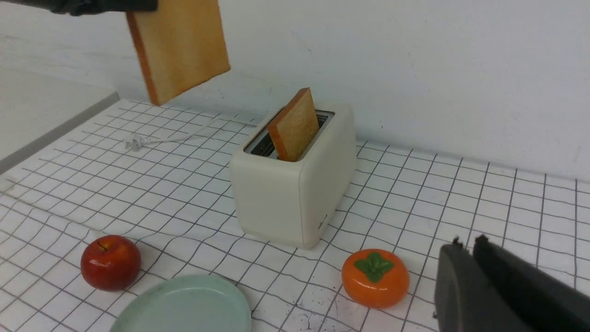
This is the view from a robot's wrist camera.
Question: camera to the spot at (x=395, y=105) longer than camera to the spot at (x=524, y=63)?
[a] No
[b] Yes
Answer: b

Question: camera to the spot at (x=570, y=310) longer than camera to the spot at (x=9, y=92)?
[a] Yes
[b] No
Answer: b

Question: camera to the spot at (x=12, y=30) longer than camera to the spot at (x=25, y=271)?
[a] Yes
[b] No
Answer: a

Question: Along the viewing direction, how far away is the spot at (x=541, y=171)?
[a] 1.380 meters
[b] 0.744 meters
Answer: b

Question: Give an estimate of the distance between the spot at (x=524, y=63) and the spot at (x=395, y=105).
[a] 0.461 meters
[b] 0.230 meters
Answer: b

Question: Give the 3D distance separating the spot at (x=9, y=92) and the spot at (x=570, y=310).
[a] 2.766 meters
[b] 4.796 meters
[c] 1.595 meters
Answer: c

Question: The spot at (x=541, y=171) to the spot at (x=25, y=271), how far?
[a] 0.416 meters
[b] 0.092 meters
[c] 0.887 meters
[d] 0.195 meters
Answer: c

